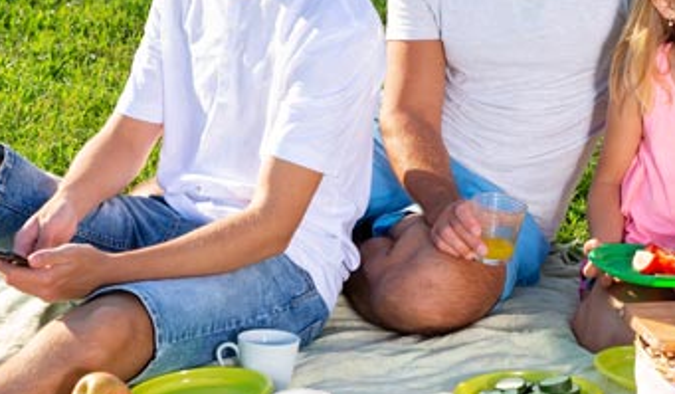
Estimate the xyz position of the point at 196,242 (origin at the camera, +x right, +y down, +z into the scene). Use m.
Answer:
(-0.38, 0.12, 4.92)

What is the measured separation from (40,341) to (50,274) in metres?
0.18

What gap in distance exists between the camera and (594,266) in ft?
17.8

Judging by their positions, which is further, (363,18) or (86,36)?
(86,36)

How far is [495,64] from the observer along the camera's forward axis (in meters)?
5.78

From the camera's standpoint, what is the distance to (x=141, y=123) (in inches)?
214

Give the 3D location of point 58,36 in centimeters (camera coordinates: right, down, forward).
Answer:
(-128, -74, 835)

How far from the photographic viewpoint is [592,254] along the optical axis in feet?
17.5

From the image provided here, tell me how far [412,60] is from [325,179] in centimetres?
74

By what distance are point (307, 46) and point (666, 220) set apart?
1405 millimetres

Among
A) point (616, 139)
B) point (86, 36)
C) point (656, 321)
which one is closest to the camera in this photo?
point (656, 321)

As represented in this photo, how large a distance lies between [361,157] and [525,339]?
2.57 feet

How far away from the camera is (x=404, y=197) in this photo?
5974 mm

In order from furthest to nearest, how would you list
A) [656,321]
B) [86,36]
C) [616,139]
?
[86,36] → [616,139] → [656,321]

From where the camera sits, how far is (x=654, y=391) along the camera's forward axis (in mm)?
4426

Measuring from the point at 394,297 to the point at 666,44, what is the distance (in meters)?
1.19

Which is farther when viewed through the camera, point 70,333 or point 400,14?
point 400,14

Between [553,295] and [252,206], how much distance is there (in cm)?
140

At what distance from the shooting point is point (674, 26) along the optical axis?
5.64 meters

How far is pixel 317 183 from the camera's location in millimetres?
5024

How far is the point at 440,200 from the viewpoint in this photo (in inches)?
220

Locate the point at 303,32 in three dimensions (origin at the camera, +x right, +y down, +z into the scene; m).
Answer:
(-0.09, -0.47, 5.09)
